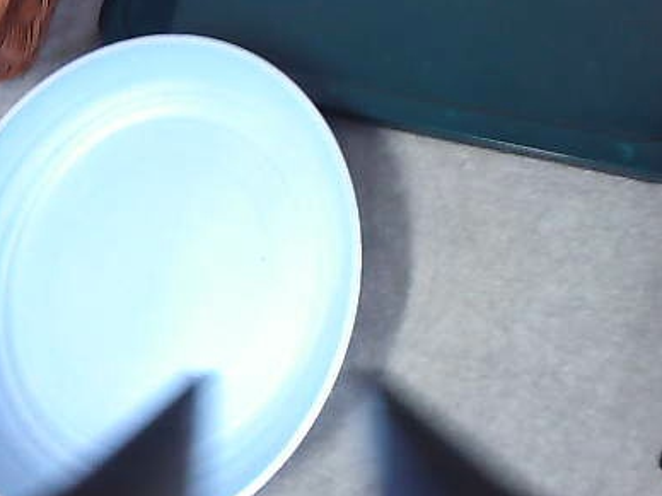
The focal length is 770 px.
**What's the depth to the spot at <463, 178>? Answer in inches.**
That's 11 inches.

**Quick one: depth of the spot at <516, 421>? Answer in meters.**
Close to 0.26 meters.

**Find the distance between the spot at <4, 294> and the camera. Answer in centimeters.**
The spot at <4, 294> sits about 33 centimeters away.

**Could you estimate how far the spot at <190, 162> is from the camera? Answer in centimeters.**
Close to 32 centimeters.

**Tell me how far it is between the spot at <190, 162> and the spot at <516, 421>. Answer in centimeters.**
The distance is about 16 centimeters.

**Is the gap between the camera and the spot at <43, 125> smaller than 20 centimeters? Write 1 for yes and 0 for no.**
0

